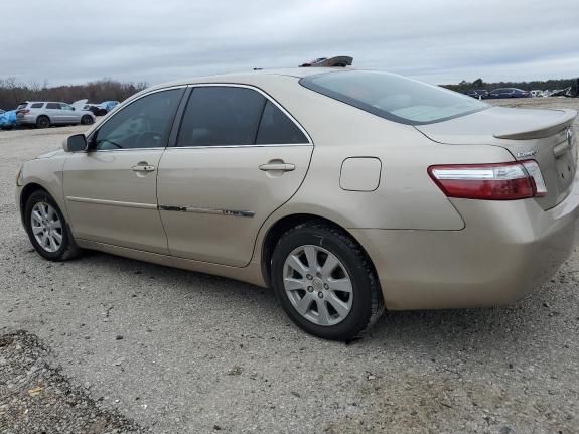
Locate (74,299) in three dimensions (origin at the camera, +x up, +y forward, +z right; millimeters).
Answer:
(-617, 4164, -1610)

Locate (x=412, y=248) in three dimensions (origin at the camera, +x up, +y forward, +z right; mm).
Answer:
(-156, 2786, 615)

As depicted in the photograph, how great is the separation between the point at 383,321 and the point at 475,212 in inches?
44.5

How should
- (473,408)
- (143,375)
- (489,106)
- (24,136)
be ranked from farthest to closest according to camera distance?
(24,136)
(489,106)
(143,375)
(473,408)

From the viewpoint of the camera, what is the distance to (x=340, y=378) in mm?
2864

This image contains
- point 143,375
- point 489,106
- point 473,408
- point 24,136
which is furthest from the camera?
point 24,136

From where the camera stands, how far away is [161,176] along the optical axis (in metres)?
3.84

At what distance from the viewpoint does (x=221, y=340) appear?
11.1ft

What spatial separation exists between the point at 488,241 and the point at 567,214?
1.85 feet

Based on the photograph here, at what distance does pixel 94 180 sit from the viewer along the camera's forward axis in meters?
4.41

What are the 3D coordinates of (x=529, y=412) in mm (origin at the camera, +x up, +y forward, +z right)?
(-867, 2477, 1063)

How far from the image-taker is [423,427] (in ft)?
7.99

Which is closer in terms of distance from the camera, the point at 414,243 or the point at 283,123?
the point at 414,243

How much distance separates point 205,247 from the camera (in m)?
3.72

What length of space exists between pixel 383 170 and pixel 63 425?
1.97m

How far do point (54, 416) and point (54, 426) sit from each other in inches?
3.2

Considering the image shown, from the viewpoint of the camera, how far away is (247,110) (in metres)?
3.57

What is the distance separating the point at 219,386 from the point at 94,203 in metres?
2.18

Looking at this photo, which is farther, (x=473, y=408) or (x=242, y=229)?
(x=242, y=229)

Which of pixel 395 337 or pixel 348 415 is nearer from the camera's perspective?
pixel 348 415

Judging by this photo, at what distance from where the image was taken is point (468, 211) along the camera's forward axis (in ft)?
8.55

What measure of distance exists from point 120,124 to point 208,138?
1094 millimetres

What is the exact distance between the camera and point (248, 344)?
3.30 meters
